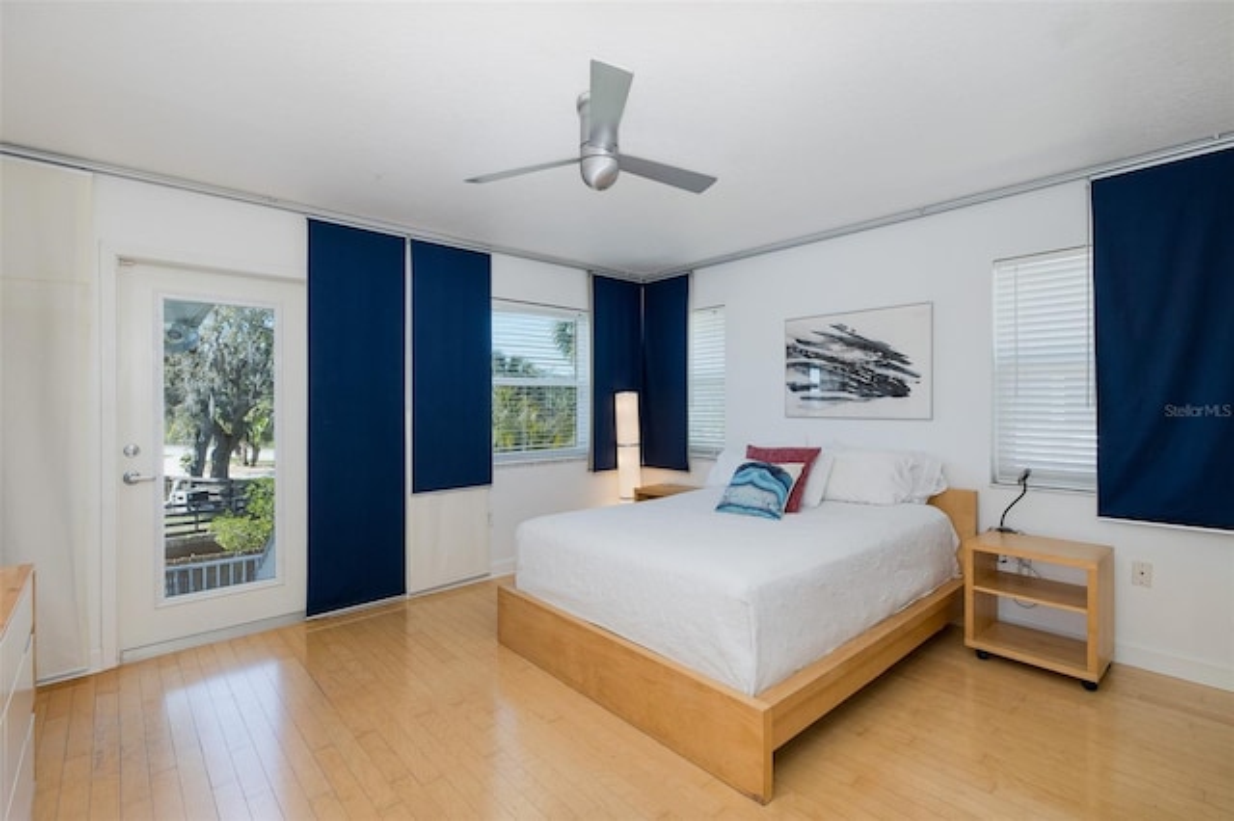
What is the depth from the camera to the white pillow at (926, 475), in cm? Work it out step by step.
Opposite edges: (924, 452), (924, 503)
True span across the view ≈ 30.2 cm
Apparent span = 503 - 452 = 51 px
Focal length ≈ 570 px
Depth = focal length · true span / apparent span = 570 · 30.2 / 51 = 337.5 cm
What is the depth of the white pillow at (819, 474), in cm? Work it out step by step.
Opposite edges: (826, 449), (809, 508)
True span across the view ≈ 37.8 cm
Apparent span = √((826 - 809)² + (508 - 449)²) = 61 px
Depth = focal length · true span / apparent span = 570 · 37.8 / 61 = 353.2 cm
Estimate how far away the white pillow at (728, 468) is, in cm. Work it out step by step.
Opposite edges: (744, 448), (711, 488)
True span across the view ≈ 37.7 cm
Apparent span = √((744 - 711)² + (488 - 448)²) = 52 px
Depth = focal length · true span / apparent span = 570 · 37.7 / 52 = 413.2 cm
